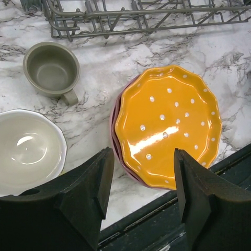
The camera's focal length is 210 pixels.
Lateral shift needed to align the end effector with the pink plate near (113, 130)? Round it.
5 cm to the left.
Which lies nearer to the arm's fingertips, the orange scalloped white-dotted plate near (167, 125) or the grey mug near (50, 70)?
The orange scalloped white-dotted plate.
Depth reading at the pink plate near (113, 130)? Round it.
Roughly 29 cm.
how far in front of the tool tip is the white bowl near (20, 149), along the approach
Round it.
Roughly 8 cm.
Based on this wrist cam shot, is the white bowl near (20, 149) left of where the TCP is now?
Yes.
